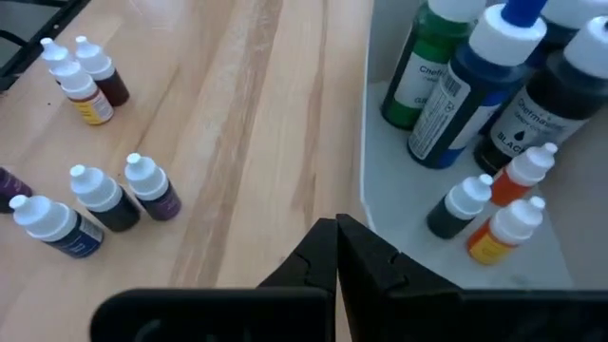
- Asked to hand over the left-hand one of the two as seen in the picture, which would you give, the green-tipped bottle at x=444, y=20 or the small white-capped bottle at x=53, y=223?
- The small white-capped bottle
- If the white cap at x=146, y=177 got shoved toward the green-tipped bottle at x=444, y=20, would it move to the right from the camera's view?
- Yes
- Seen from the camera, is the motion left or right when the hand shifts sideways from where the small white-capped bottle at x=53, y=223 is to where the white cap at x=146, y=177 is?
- Right
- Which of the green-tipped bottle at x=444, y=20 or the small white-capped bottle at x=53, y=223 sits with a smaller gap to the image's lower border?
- The small white-capped bottle
